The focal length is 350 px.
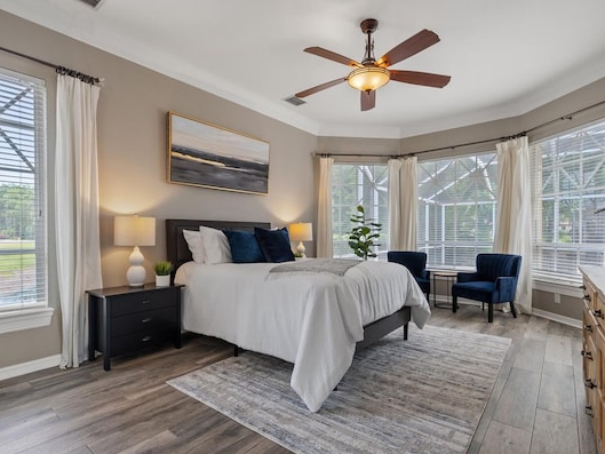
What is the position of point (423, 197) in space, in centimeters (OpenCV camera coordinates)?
(220, -54, 631)

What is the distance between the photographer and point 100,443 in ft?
6.29

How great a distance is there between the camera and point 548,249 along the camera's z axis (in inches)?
190

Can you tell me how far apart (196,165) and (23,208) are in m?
1.79

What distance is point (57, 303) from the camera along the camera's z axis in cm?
300

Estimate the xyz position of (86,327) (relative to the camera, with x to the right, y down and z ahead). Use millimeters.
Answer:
(-1943, 904, 3089)

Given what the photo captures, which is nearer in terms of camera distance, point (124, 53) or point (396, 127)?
point (124, 53)

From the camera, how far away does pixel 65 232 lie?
2958mm

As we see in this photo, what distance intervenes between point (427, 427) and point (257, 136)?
4.13 metres

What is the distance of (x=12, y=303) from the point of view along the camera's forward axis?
277cm

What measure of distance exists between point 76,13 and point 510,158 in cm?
556

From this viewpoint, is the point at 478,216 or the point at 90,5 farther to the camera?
the point at 478,216

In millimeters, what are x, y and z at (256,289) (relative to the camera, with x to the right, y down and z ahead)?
(-392, 536, 2947)

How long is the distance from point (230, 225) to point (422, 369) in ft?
9.11

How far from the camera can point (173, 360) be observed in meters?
3.14

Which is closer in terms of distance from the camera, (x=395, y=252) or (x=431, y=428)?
(x=431, y=428)

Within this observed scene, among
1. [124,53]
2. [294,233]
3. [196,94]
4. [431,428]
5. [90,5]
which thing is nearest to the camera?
[431,428]

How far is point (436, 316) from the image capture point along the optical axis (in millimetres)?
4928

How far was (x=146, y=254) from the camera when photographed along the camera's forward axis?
12.2ft

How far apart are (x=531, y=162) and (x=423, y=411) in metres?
4.28

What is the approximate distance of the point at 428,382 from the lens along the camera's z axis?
2.75 metres

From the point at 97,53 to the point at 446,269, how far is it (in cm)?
575

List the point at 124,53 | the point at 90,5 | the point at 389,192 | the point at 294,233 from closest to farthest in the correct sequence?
1. the point at 90,5
2. the point at 124,53
3. the point at 294,233
4. the point at 389,192
